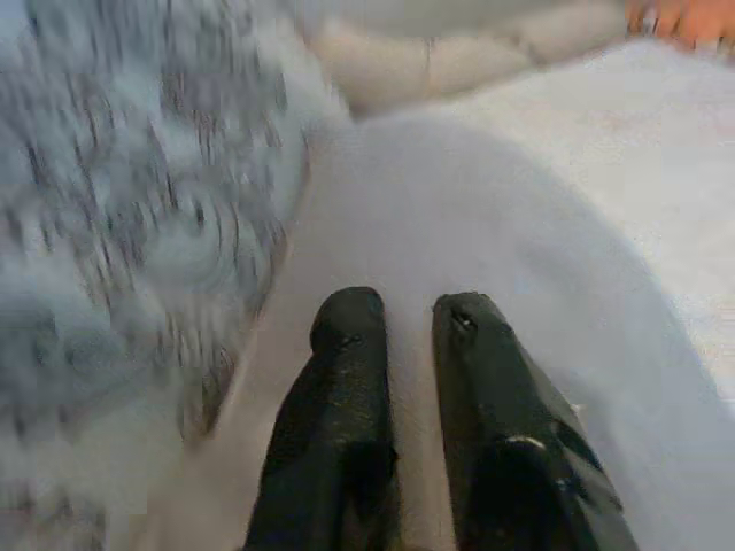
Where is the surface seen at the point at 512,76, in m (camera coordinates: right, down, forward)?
(0.272, -0.389, 0.896)

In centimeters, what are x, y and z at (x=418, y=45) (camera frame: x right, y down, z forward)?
(8.8, -43.5, 86.9)

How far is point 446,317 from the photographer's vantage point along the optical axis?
0.262 ft

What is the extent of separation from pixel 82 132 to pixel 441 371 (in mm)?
130

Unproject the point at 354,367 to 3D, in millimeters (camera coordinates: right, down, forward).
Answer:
(-3, 13, 70)

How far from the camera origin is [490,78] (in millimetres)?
892

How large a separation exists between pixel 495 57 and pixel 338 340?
94.8cm

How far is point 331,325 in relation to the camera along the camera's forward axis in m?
0.08

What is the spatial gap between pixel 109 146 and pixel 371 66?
2.593 ft

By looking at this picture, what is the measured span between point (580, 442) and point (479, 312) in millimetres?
25

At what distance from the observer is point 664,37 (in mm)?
844

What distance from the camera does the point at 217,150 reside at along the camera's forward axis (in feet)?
0.63

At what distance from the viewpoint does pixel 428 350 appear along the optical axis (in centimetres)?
9.8

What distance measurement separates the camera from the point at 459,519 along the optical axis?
6.7 centimetres

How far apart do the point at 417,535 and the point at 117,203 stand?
0.417 feet

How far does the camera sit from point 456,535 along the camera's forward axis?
6.7cm

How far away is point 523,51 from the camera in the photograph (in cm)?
90.3
